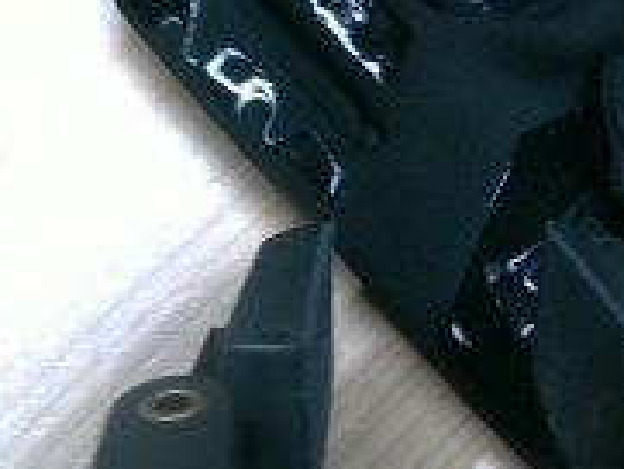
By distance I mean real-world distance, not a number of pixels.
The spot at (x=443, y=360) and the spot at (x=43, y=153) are 7.0 centimetres apart.
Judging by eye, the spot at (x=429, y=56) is 12.2 centimetres from the camera.
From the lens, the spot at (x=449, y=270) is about 10.6 centimetres away.
